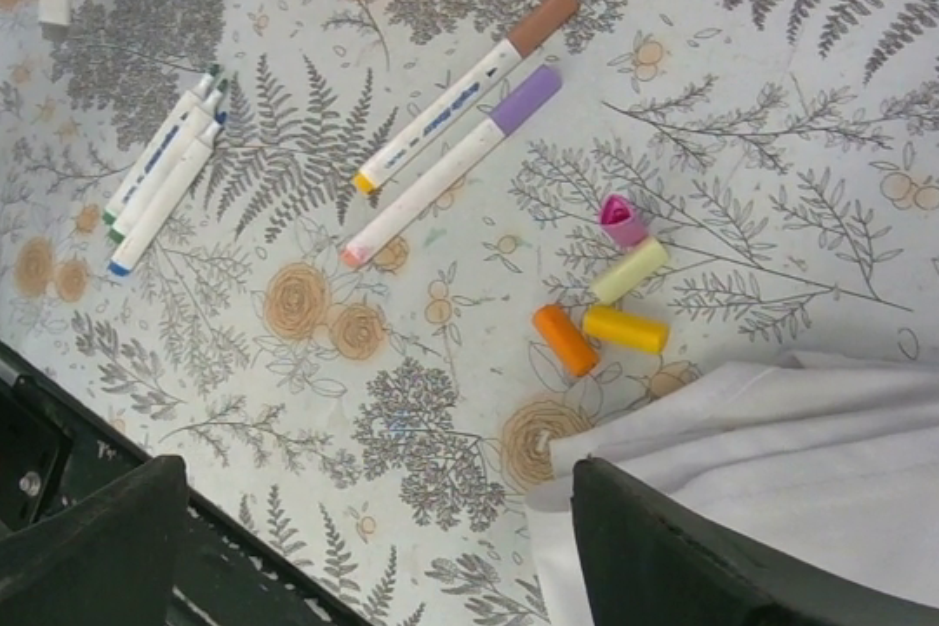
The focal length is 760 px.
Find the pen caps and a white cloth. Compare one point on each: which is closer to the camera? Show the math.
Pen caps: pixel (626, 327), depth ~ 28.6 cm
White cloth: pixel (892, 463), depth ~ 22.7 cm
Compare the depths: 22.7 < 28.6
Closer to the camera: white cloth
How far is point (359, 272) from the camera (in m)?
0.361
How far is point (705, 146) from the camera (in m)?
0.287
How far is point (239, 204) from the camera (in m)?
0.403
